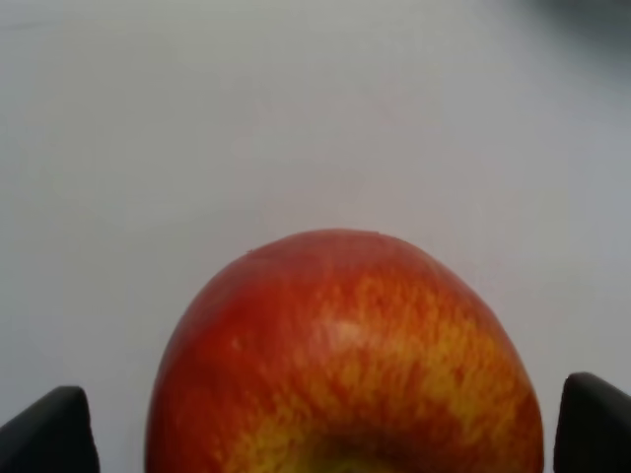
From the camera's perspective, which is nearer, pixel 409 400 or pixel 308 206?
pixel 409 400

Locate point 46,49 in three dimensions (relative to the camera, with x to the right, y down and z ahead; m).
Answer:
(-0.067, -0.048, 0.151)

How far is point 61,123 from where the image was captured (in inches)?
6.07

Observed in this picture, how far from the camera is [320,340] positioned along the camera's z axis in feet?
0.315

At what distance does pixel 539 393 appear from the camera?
0.165m

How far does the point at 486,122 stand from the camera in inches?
5.97

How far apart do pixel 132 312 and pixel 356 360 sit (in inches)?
3.48

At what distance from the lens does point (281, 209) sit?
0.157 meters

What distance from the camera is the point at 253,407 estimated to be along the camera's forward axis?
9.6 cm

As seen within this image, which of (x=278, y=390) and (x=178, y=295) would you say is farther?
(x=178, y=295)

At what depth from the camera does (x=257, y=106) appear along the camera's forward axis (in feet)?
0.500

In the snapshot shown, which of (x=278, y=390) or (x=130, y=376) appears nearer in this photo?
(x=278, y=390)

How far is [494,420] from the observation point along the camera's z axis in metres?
0.098

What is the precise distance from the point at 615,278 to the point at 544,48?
62 mm

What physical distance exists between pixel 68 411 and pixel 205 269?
66 mm

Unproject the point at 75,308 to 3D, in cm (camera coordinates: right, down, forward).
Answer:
(-6.5, 1.8, 16.3)

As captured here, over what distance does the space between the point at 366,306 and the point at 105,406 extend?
10.2 centimetres

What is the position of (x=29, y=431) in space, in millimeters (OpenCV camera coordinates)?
(-42, 28, 89)

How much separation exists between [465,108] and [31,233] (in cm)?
11.8

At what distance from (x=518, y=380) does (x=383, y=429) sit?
0.026 metres

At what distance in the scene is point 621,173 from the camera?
153 mm
